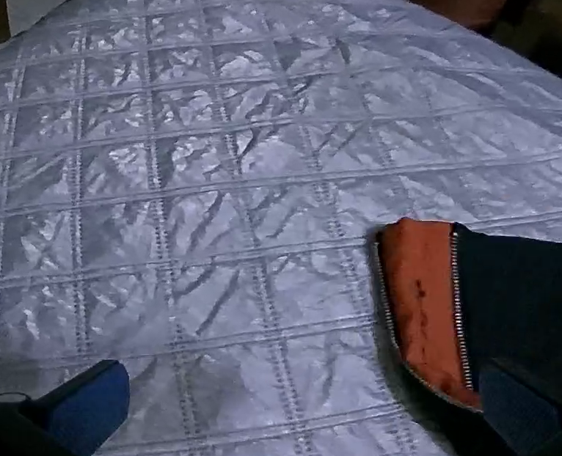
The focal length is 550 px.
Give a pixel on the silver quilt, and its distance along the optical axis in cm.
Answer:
[161,178], 34.4 cm

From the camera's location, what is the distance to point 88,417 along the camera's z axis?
11.6 cm

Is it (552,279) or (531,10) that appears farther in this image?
(531,10)

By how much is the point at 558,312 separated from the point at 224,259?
20.6 cm

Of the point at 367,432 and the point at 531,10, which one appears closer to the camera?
the point at 367,432

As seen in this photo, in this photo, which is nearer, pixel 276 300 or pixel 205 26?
pixel 276 300

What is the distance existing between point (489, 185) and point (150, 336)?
24.6 centimetres

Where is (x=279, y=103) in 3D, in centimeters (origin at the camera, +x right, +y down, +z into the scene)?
(-0.2, -9.0, 39.4)

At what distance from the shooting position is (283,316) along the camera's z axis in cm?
29.6

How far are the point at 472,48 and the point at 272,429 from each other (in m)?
0.374

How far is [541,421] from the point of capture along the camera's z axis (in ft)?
0.332

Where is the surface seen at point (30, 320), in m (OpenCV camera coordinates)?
(-0.138, 0.050, 0.279)

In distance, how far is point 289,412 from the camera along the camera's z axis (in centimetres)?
26.5

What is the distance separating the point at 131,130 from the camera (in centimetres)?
36.7

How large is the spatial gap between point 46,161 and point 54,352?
0.452ft

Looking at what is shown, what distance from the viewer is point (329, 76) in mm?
416

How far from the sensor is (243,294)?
0.302 metres

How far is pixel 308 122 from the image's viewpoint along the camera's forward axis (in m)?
0.384
